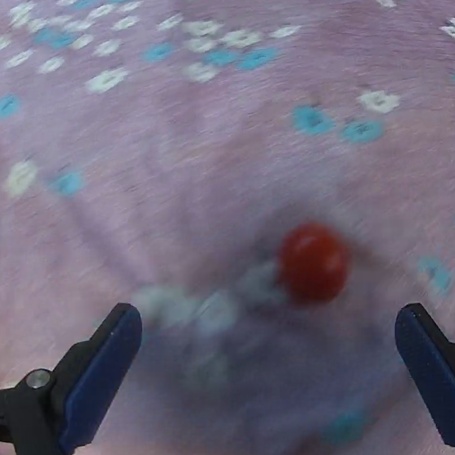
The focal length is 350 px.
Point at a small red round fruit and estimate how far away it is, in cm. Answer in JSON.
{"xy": [315, 258], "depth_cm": 12.9}
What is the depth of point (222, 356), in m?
0.13
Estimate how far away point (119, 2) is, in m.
0.26
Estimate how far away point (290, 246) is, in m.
0.13
